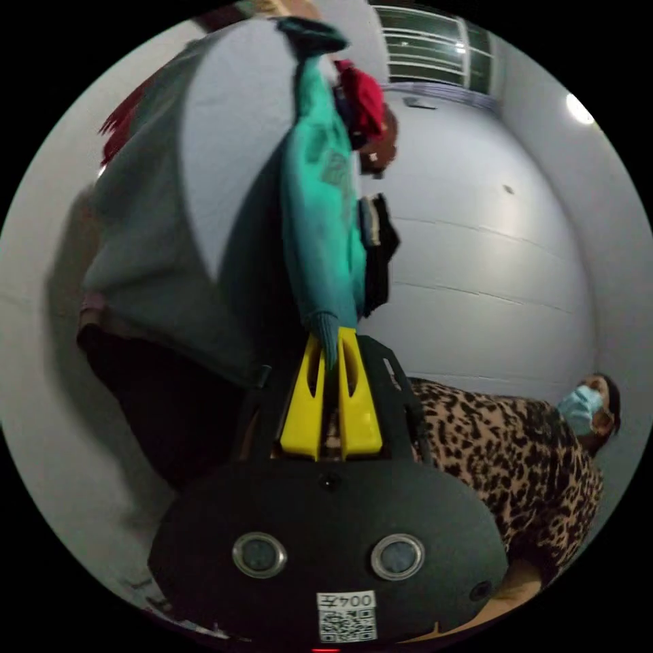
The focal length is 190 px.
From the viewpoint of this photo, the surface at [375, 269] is 91.2 cm away.
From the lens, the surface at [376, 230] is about 91.6 cm away.
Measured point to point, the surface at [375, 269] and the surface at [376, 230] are 22.6 cm apart.
